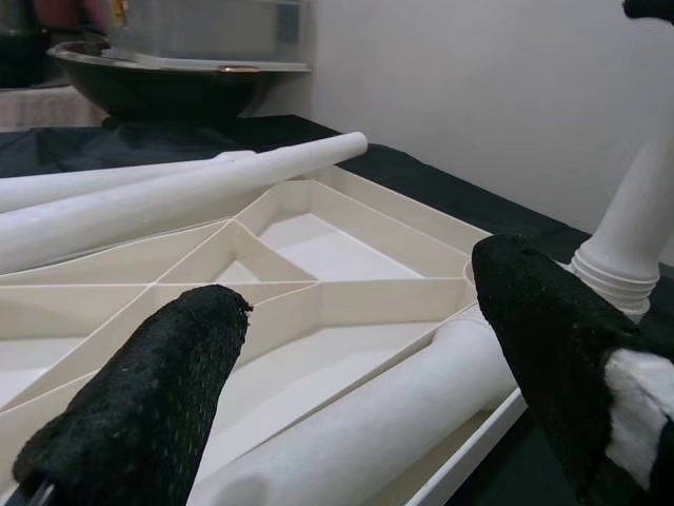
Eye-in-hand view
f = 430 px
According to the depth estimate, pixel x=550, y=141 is 0.483 metres from the camera.
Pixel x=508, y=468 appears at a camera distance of 0.183 metres.
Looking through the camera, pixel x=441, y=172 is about 0.594 metres away.
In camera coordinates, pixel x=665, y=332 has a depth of 0.307 metres.
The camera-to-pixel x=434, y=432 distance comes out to 0.173 metres.
